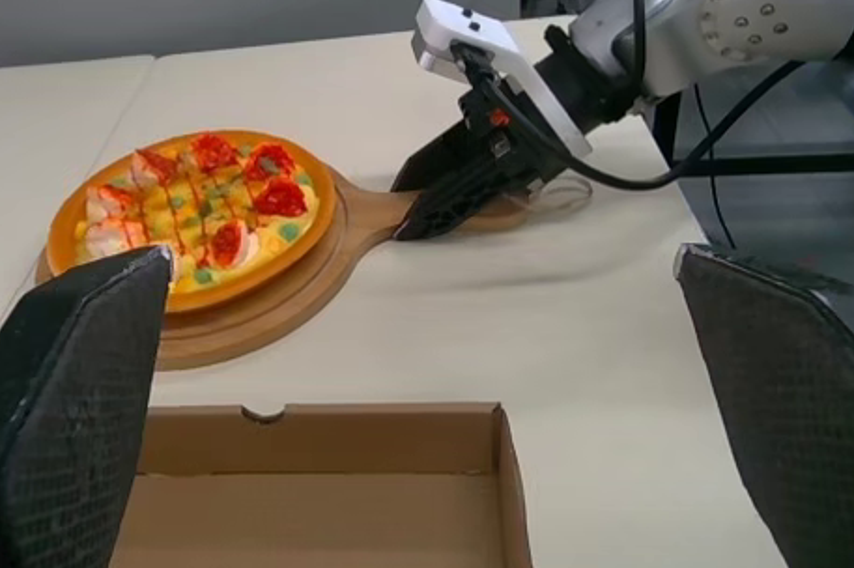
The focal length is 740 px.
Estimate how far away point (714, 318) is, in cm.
9.2
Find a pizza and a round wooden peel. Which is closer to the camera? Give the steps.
Pizza: pixel (228, 202), depth ≈ 44.1 cm
Round wooden peel: pixel (219, 333), depth ≈ 38.2 cm
Comparison: 38.2 < 44.1
Answer: round wooden peel
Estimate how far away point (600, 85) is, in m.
0.383
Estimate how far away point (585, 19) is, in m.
0.392
